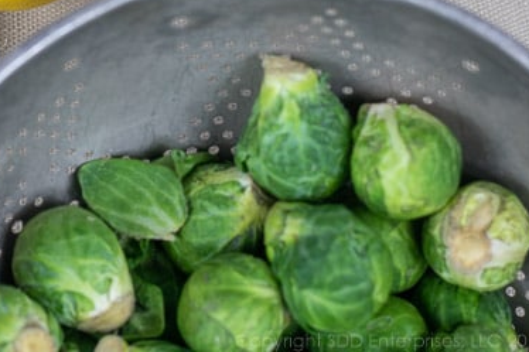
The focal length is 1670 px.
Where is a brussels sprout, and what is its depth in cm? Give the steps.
Location: (296, 133)
Endpoints: (286, 57), (303, 200)
Size in the image = √((303 - 286)² + (200 - 57)²) = 144 px
True size ≈ 4.4 cm
Depth = focal length · true size / size in the image = 1670 · 4.4 / 144 = 51.0 cm
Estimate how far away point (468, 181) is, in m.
0.516
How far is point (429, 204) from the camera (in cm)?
50.0
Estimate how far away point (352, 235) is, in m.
0.494
